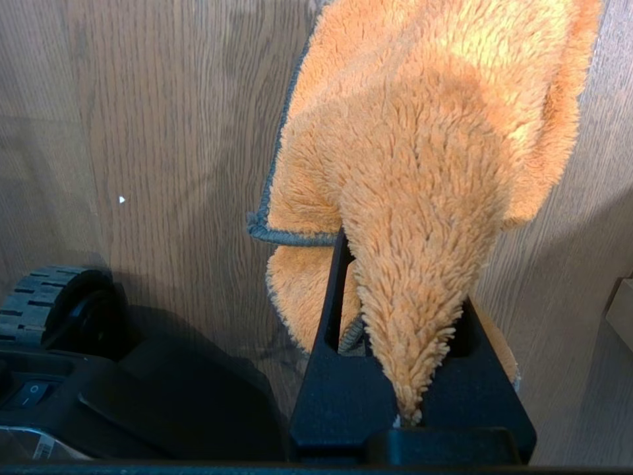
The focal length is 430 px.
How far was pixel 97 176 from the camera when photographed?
0.494m

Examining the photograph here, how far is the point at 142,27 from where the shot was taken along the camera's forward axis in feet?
1.393

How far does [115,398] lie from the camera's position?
352mm

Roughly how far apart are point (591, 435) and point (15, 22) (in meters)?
0.901

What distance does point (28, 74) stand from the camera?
1.493 feet

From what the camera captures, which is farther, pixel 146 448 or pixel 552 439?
pixel 552 439

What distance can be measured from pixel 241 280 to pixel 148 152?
0.589 ft

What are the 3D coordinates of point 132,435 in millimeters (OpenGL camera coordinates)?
(-145, -156, -345)

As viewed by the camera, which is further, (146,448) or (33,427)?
(146,448)

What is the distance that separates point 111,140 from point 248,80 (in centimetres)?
16.7

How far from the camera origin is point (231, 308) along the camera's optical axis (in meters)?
0.548

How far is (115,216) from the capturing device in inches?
20.17

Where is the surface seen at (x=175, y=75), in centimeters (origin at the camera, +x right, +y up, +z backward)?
(-14.3, 16.5, -44.0)

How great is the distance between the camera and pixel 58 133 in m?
0.478

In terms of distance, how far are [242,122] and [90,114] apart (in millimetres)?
162

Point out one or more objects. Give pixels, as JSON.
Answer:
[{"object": "orange fluffy cloth", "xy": [430, 132]}]

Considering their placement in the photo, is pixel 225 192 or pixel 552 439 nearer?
pixel 225 192

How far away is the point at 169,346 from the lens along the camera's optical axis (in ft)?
1.731
